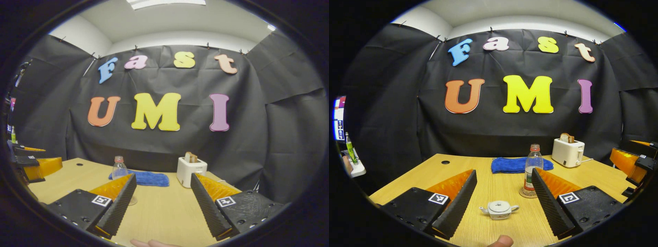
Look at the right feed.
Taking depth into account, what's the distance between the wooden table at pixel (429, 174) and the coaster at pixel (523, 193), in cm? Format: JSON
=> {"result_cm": 42.9}
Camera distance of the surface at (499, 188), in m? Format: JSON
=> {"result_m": 0.366}
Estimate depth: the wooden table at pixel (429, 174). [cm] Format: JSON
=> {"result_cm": 42.8}
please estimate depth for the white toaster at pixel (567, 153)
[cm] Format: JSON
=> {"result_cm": 47.5}
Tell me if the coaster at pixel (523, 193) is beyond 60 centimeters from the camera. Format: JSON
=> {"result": false}
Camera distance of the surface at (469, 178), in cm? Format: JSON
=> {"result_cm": 11.5}
